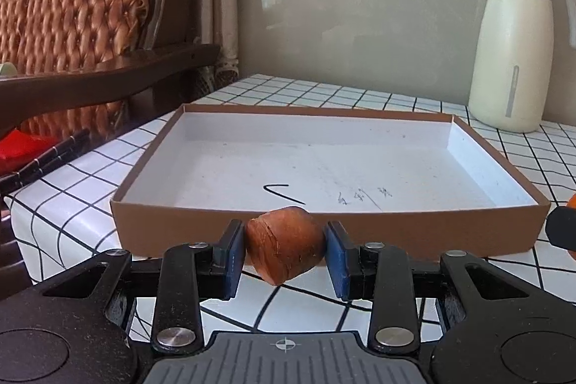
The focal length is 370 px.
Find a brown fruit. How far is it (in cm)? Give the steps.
Position in the image: (284, 242)
Edges: (250, 258), (323, 228)
Size in pixels = sqrt((323 - 250)**2 + (258 - 228)**2) = 79 px
Actual size ~ 3.1 cm
Depth = focal length * actual size / size in pixels = 370 * 3.1 / 79 = 14.5 cm
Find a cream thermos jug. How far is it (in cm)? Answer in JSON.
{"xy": [516, 30], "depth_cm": 45.8}
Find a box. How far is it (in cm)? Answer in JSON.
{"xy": [420, 183], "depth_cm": 36.0}
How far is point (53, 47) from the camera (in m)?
0.724
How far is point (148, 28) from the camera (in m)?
0.641
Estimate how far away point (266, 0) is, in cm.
75.0
